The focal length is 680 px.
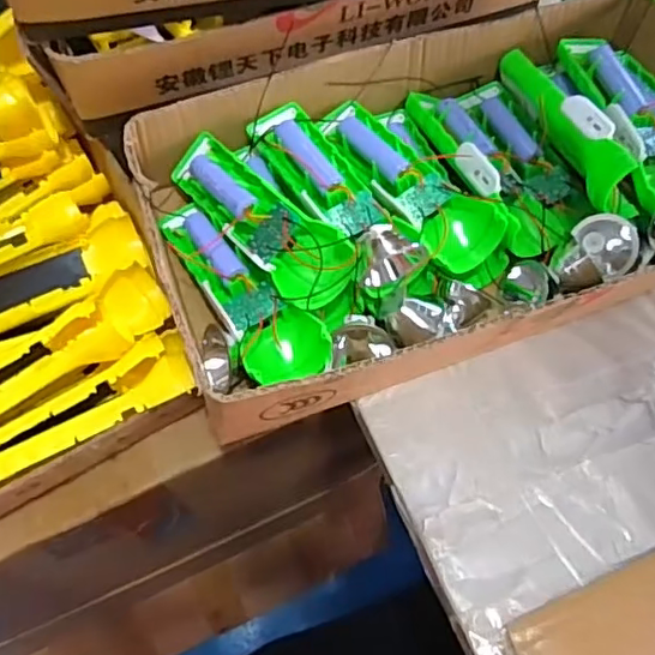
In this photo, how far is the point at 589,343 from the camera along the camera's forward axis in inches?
18.39

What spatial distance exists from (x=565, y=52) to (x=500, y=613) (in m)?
0.41

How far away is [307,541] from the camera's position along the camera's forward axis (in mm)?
1047

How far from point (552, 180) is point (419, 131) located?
0.11 m

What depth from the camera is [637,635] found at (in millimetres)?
377

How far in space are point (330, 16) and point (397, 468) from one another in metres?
0.34

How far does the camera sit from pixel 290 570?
1.06 metres

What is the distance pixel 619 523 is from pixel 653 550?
0.074 ft

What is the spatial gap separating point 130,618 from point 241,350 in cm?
74.5

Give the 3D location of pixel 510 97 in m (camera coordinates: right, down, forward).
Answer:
(0.145, -0.184, 0.539)

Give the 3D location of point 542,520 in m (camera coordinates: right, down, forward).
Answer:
(0.128, 0.114, 0.410)

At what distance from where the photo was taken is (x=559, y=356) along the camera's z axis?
46.2 cm

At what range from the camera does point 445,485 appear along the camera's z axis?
418 millimetres

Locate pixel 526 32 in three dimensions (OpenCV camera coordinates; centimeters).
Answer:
(15.3, -22.8, 52.0)

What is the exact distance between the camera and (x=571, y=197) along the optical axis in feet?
1.61

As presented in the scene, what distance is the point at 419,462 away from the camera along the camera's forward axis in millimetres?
422

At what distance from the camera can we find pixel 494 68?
1.782 ft
